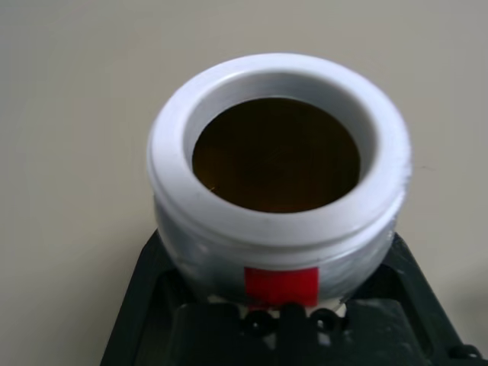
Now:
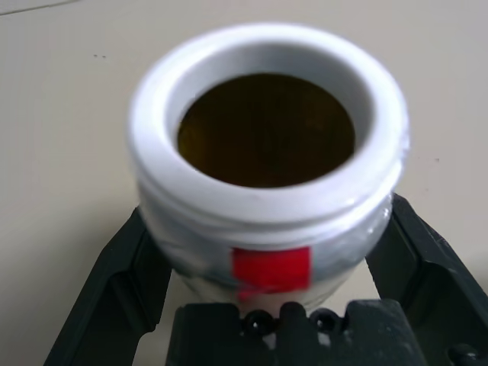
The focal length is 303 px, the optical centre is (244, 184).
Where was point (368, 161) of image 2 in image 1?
moved
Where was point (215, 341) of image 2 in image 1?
on the gripper
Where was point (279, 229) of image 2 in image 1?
moved
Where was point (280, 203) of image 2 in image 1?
moved
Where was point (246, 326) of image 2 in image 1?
on the gripper
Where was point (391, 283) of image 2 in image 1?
on the gripper
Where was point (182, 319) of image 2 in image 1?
on the gripper
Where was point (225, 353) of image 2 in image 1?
on the gripper
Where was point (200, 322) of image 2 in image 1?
on the gripper
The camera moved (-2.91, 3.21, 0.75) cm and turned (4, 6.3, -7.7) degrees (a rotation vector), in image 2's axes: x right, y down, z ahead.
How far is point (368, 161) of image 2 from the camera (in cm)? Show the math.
Match in image 1: it moved, so can't triangulate
Depth ≈ 6.9 cm
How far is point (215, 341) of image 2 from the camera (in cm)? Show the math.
Match in image 1: it moves with the camera, so can't triangulate
Depth ≈ 5.9 cm
